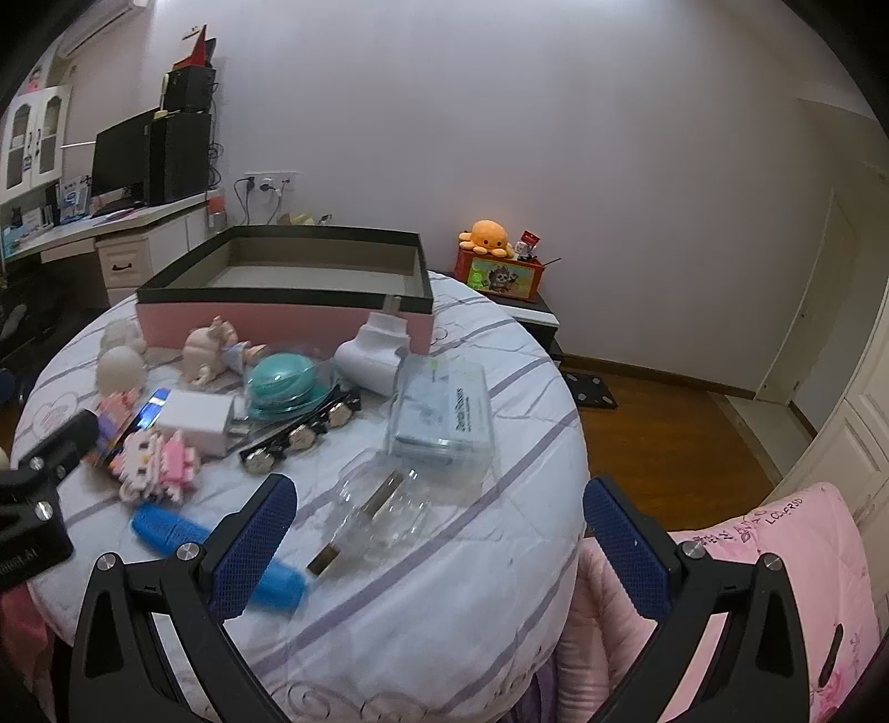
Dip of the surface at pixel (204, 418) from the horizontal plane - 7 degrees
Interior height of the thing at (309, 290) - 5.3 centimeters
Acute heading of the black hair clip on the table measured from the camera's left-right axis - 57 degrees
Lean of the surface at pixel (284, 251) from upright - 13 degrees
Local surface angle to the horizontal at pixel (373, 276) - 2 degrees
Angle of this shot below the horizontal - 33 degrees
